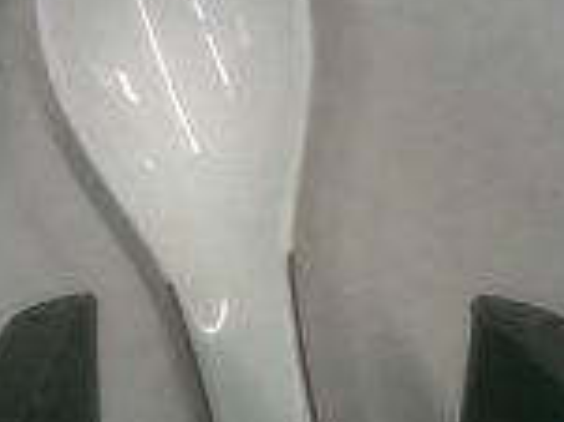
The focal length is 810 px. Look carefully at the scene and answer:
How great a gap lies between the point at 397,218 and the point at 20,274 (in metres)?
0.063

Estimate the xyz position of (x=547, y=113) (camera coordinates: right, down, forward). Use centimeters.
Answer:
(4.3, -1.5, 14.0)

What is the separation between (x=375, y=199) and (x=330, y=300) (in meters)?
0.019

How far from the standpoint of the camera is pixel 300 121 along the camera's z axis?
137mm

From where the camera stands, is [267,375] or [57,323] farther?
[267,375]

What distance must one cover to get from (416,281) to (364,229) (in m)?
0.012

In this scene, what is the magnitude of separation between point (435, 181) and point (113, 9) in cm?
5.9

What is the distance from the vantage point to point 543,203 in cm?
13.5

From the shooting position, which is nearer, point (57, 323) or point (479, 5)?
point (57, 323)

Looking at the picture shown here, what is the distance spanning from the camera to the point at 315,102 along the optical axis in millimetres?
142

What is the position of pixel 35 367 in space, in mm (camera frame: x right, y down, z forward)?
(-25, 16, 78)

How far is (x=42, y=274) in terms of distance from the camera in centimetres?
13.3

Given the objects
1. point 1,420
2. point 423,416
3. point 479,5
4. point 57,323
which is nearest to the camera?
point 1,420

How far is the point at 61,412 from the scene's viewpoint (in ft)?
0.255

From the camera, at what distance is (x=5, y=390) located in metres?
0.073

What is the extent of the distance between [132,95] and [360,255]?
45 millimetres

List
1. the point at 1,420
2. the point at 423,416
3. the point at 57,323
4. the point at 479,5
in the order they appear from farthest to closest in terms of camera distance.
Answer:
the point at 479,5, the point at 423,416, the point at 57,323, the point at 1,420

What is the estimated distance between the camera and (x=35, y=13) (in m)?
0.150

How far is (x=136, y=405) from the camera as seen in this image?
0.125m

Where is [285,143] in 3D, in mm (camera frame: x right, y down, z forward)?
(0, -11, 136)

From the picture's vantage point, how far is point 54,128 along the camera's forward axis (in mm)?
142

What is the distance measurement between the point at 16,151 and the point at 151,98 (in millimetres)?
30

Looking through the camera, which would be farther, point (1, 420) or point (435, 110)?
point (435, 110)
